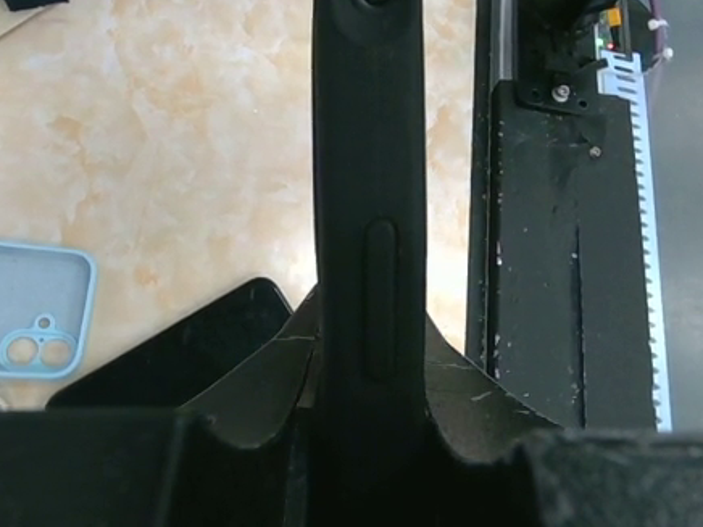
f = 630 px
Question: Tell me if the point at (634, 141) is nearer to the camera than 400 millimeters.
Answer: No

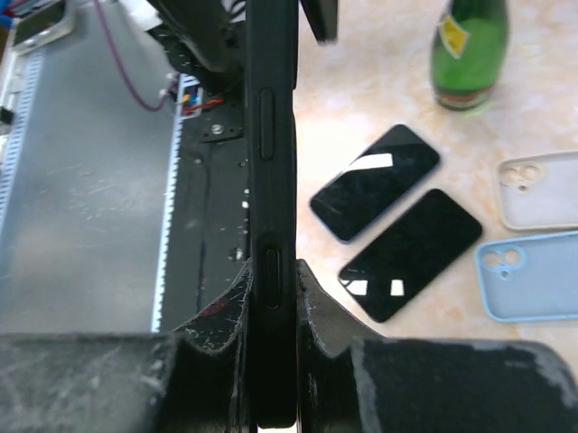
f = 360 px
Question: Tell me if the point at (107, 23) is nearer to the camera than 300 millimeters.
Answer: No

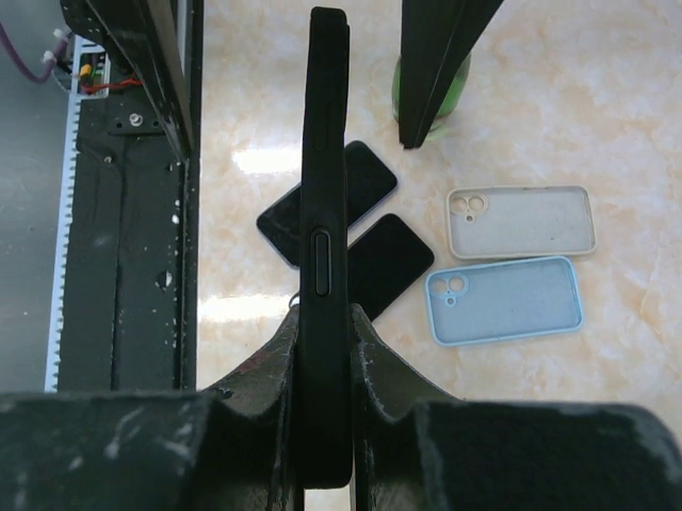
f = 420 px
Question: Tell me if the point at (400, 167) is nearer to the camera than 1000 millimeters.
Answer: Yes

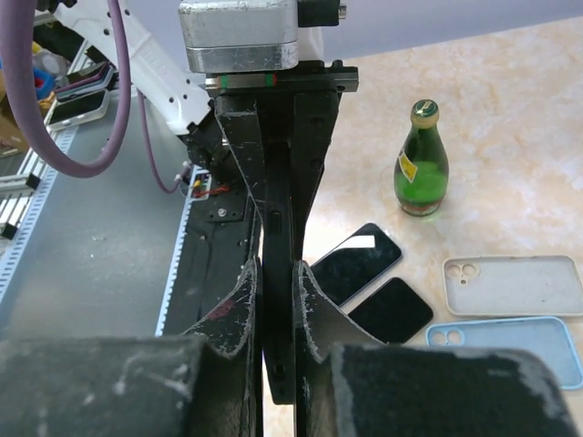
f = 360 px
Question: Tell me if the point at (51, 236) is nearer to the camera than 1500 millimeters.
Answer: Yes

